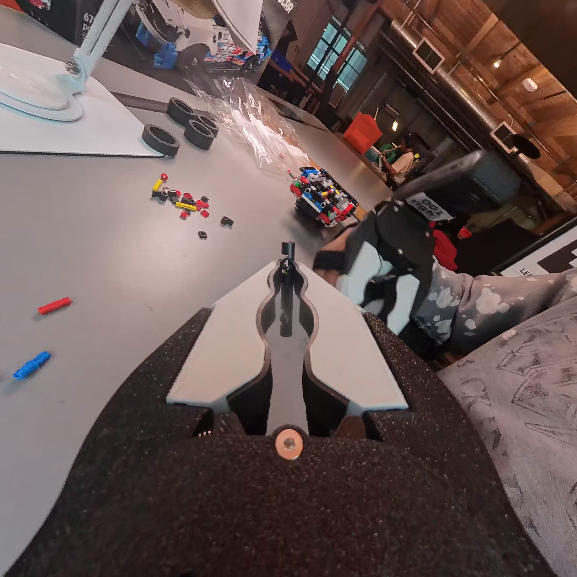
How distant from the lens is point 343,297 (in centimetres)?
10.4

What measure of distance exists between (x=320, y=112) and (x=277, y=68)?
2.484 feet

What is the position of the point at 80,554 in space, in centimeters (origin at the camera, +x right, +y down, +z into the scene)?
(-3.3, 4.2, 3.8)

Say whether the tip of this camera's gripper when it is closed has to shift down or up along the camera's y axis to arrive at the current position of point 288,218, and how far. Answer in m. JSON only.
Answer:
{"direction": "up", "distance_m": 0.111}

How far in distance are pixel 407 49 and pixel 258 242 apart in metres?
7.13

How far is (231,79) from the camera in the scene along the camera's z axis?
0.54m

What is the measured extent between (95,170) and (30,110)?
0.07 meters

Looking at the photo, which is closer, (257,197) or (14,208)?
(14,208)

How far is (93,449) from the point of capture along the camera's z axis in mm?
54

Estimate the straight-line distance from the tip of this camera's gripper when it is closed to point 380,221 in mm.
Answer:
129

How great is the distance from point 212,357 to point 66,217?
204 millimetres

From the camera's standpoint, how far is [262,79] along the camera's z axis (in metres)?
3.27

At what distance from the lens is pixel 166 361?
7.4 centimetres

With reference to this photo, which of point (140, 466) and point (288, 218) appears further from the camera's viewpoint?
point (288, 218)

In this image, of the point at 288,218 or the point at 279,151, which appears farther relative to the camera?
the point at 279,151

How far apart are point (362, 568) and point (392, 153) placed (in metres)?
5.08

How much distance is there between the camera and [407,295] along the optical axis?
232 millimetres

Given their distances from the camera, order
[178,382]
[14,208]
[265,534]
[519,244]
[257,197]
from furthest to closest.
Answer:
[519,244] → [257,197] → [14,208] → [178,382] → [265,534]

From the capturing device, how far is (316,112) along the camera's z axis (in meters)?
2.78

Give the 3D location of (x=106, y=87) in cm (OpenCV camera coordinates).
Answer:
(-25.8, -28.5, 34.2)

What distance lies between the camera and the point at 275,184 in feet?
1.66

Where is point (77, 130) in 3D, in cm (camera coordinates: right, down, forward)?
(-21.7, -16.2, 24.9)

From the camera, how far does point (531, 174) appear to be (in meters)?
4.88

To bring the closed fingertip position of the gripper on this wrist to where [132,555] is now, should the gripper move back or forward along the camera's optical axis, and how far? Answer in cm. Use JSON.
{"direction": "back", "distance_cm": 11.5}

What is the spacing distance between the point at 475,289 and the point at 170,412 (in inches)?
19.15

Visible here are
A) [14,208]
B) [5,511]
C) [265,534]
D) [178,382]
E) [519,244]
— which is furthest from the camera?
[519,244]

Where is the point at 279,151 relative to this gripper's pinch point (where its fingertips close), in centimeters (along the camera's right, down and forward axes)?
(-2.2, -31.1, 42.0)
